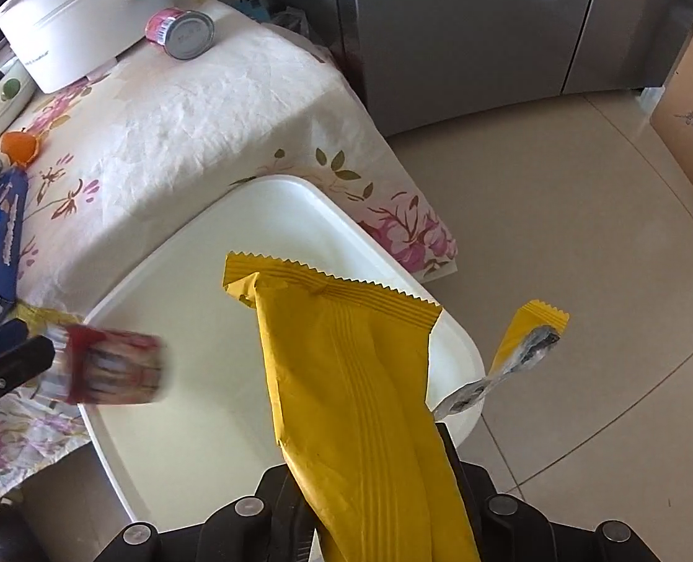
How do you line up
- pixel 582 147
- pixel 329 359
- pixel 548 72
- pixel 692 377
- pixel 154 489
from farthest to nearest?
pixel 582 147
pixel 548 72
pixel 692 377
pixel 154 489
pixel 329 359

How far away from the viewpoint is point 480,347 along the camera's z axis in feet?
1.481

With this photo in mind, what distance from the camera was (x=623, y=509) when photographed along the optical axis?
1.081ft

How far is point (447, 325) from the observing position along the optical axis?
0.656 ft

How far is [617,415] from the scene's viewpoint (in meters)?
0.388

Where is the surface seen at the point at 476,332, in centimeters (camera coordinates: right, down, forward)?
(16.5, 6.3, 46.1)

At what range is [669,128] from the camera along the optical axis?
1.869 feet

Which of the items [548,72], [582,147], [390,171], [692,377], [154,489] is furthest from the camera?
[582,147]

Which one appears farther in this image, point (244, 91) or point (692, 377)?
point (692, 377)

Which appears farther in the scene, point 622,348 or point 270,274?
point 622,348

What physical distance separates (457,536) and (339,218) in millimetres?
203

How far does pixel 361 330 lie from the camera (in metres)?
0.102

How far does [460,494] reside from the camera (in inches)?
2.75

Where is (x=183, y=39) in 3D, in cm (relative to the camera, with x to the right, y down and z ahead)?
(-15.5, -23.3, 28.4)

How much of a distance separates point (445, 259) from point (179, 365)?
0.953 ft

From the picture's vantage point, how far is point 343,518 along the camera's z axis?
0.205 feet

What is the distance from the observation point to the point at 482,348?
451 mm

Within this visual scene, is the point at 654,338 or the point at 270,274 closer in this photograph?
the point at 270,274

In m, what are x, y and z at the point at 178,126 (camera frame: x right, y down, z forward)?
(-0.122, -0.115, 0.243)

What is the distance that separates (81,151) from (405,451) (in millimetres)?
347

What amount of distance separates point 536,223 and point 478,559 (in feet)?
1.819

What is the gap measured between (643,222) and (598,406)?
1.156 feet

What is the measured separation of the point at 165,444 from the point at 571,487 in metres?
0.452
